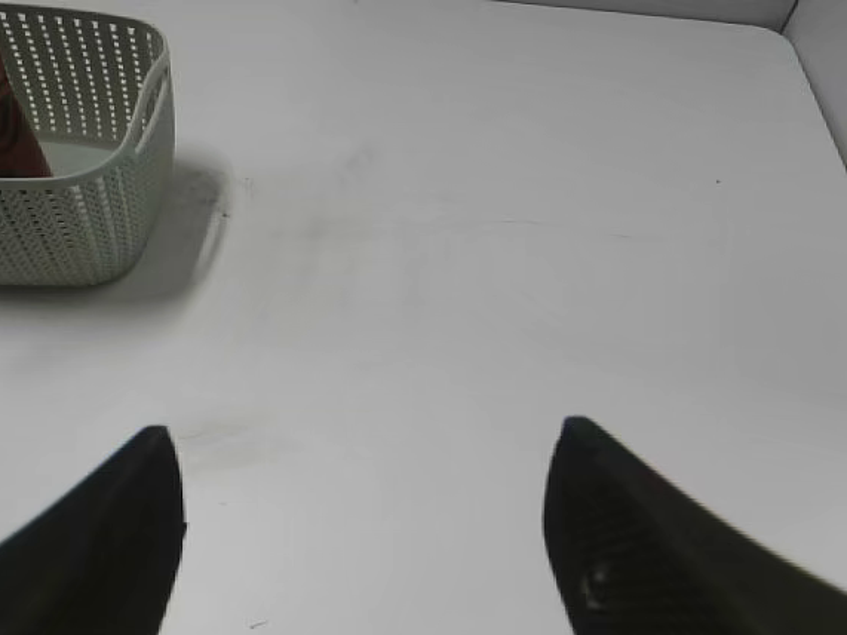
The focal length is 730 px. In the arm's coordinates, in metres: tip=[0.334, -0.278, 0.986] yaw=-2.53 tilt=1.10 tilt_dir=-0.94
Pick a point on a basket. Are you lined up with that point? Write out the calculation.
Basket: pixel (61, 223)
Spot straight below the gripper: below the image
Gap right in the image: about -0.142 m
Gap up in the image: about 0.197 m
Image right, in the arm's axes = (cos(yaw), sin(yaw)) = (cos(-2.53), sin(-2.53)) = (-0.819, -0.574)
Image up, in the arm's axes = (-sin(yaw), cos(yaw)) = (0.574, -0.819)
Move = gap right * image right + gap up * image up = -0.142 * (-0.819, -0.574) + 0.197 * (0.574, -0.819) = (0.229, -0.080) m
New position = tip + move = (0.334, -0.278) + (0.229, -0.080) = (0.563, -0.358) m
Length of the move = sqrt(0.229^2 + (-0.080)^2) = 0.243 m
Lined up (within 0.02 m)? 0.243 >= 0.02, so no
